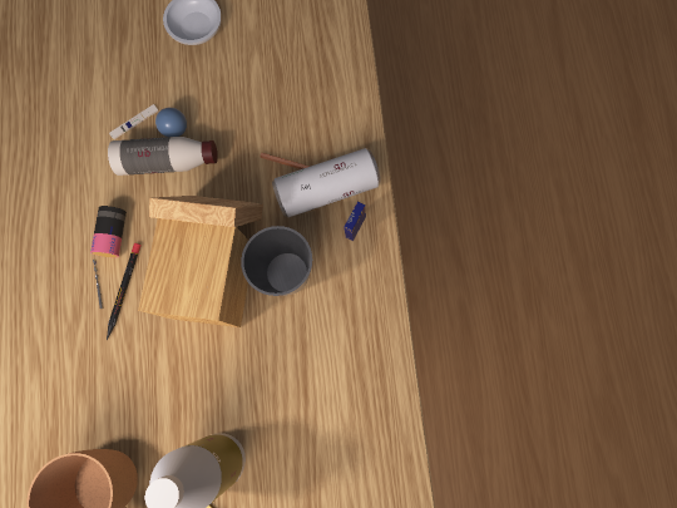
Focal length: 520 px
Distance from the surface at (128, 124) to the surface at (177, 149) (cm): 11.1 centimetres
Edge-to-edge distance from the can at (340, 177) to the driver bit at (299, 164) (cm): 1.3 centimetres
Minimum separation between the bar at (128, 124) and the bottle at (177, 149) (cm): 2.5 centimetres
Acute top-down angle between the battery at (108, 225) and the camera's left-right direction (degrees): 85°
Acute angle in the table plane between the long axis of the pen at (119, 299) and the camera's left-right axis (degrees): 77°
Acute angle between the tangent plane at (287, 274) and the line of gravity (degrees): 90°
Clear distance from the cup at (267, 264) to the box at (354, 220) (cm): 5.2 centimetres
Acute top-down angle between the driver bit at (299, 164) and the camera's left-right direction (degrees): 17°
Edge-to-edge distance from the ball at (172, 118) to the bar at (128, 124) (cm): 2.3 centimetres
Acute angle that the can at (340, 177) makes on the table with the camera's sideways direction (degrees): 19°
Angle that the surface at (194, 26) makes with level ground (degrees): 0°
